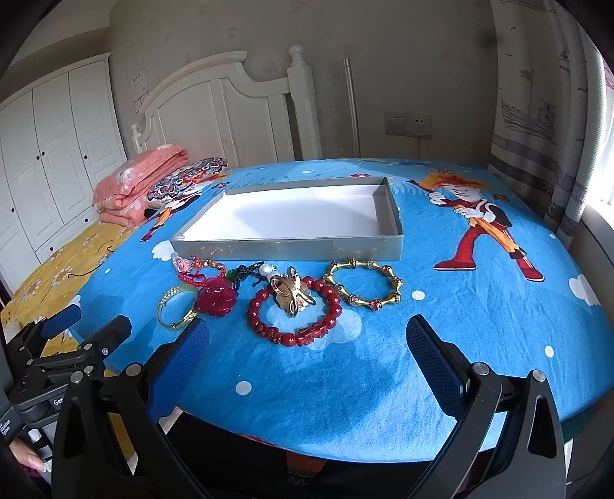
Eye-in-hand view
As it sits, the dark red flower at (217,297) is 2.0 centimetres tall.
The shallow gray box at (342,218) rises 3.2 centimetres from the table.
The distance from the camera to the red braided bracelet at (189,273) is 27.7 centimetres.
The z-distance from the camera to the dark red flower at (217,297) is 21.0 centimetres.
